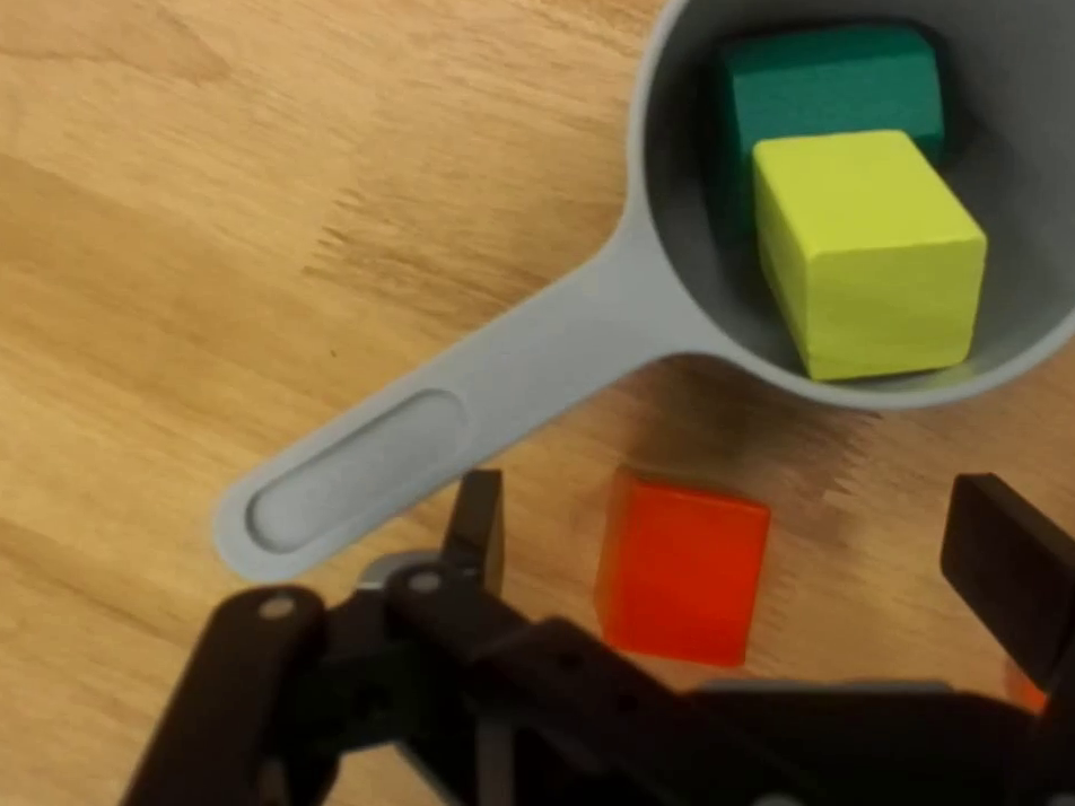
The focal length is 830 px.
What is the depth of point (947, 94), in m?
0.172
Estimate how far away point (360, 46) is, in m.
0.187
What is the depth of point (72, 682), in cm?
19.0
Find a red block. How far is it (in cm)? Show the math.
Pixel: (685, 576)
Opposite edges: (662, 659), (695, 482)
Apparent size = √((695 - 662)² + (659 - 482)²) = 180 px
Physical size ≈ 3.5 cm
Distance = focal length · physical size / apparent size = 830 · 3.5 / 180 = 16.1 cm
